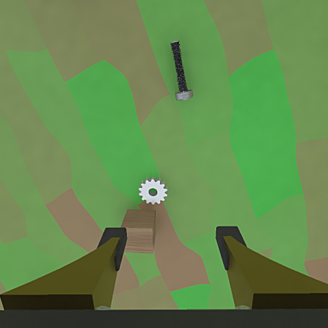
How far does the camera sit from the bolt at [181, 76]? Don't use digits.
nineteen centimetres

Give the 3D distance separating the spot at [180, 292] and the gear at [153, 184]. Don't use digits.
sixteen centimetres

Looking at this photo, is the spot at [2, 289] farther from the camera than the gear at [153, 184]?
yep

closest to cam between the spot at [244, 21] and the spot at [46, 82]?
the spot at [244, 21]

